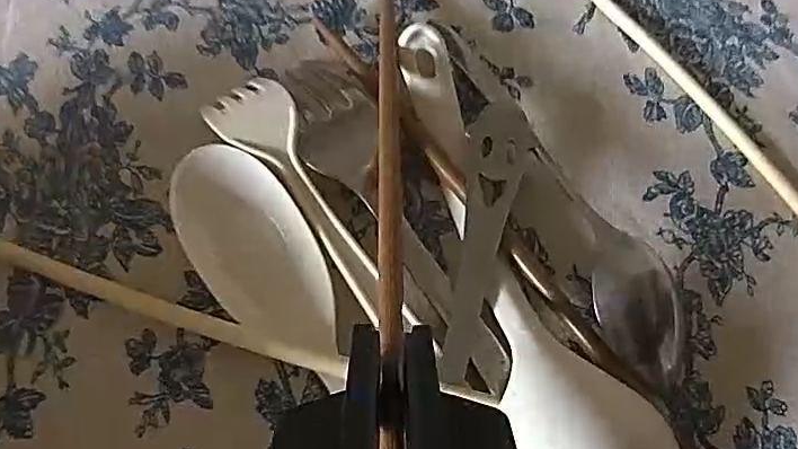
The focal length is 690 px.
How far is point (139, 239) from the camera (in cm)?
19.6
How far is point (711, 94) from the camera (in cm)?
22.6
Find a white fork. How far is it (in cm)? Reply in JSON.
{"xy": [267, 119], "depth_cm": 19.3}
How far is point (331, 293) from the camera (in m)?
0.180
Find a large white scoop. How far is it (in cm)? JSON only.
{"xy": [593, 422], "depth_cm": 14.5}
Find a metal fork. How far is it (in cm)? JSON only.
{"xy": [330, 113], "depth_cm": 20.2}
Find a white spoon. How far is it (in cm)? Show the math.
Location: (256, 245)
Opposite edges: (216, 299), (316, 235)
Span in the image = √((316 − 216)² + (299 − 235)²) = 119 px
Real span ≈ 3.1 cm
Depth = focal length × real span ÷ span in the image = 690 × 3.1 ÷ 119 = 18.0 cm
